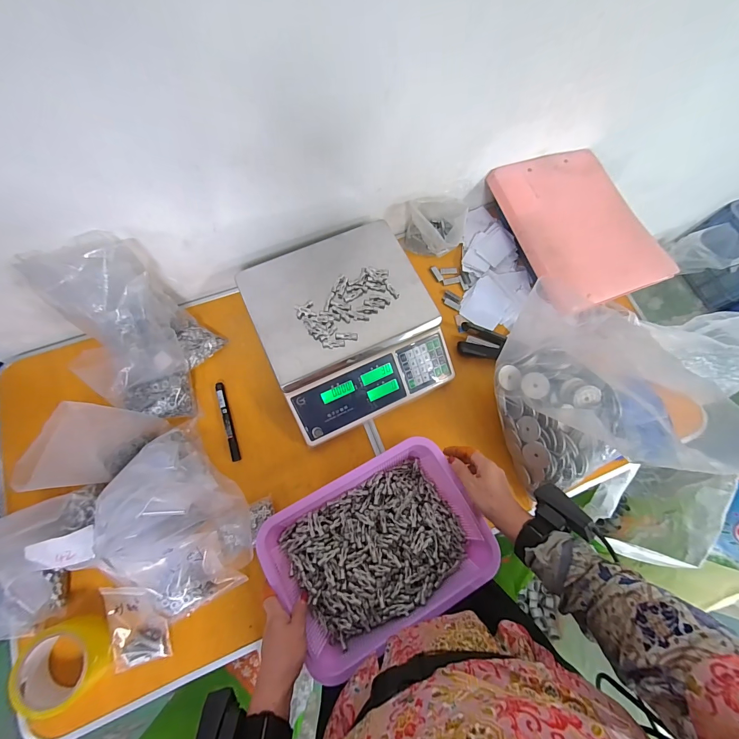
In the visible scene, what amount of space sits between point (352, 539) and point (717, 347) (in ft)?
2.168

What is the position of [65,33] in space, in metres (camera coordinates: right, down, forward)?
(-0.266, -0.294, 0.295)

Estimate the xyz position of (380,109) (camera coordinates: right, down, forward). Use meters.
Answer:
(0.015, -0.350, 0.453)

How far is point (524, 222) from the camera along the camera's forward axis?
0.627 m

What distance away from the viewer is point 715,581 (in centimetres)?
64.5

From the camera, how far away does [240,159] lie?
451 millimetres

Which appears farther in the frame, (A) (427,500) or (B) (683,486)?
(B) (683,486)

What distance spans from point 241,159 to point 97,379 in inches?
14.28

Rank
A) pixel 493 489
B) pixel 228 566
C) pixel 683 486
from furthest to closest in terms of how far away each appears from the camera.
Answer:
1. pixel 683 486
2. pixel 228 566
3. pixel 493 489

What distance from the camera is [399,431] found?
0.622m

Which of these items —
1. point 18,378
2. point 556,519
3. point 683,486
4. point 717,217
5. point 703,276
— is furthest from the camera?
point 703,276

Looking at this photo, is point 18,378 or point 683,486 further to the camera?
point 683,486

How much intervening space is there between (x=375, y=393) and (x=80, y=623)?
544 mm

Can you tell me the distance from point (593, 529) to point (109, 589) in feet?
2.131

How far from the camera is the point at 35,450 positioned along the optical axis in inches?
16.52

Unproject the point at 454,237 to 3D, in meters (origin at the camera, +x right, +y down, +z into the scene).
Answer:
(0.164, -0.255, 0.652)

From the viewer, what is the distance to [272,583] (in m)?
0.459

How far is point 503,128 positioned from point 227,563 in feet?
2.783

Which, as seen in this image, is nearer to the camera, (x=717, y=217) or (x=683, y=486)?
(x=683, y=486)

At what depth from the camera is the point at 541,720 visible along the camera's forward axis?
0.598ft

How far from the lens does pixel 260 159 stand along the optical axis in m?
0.460

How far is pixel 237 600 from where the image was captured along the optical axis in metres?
0.521

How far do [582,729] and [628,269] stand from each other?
681 mm
